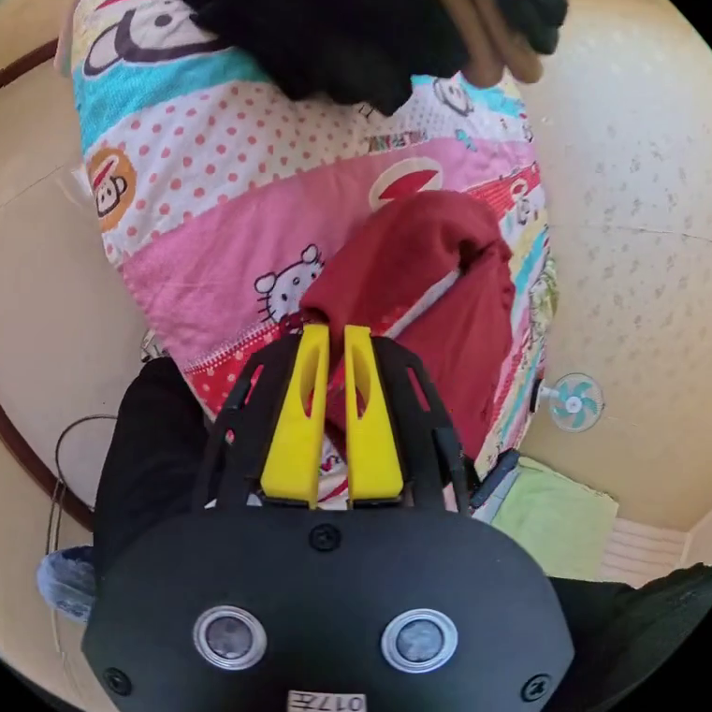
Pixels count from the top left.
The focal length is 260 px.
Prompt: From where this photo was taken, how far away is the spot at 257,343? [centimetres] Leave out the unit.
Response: 22.7

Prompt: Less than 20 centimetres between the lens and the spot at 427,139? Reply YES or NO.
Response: NO.

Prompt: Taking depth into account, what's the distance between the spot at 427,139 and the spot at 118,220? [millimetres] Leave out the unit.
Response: 458

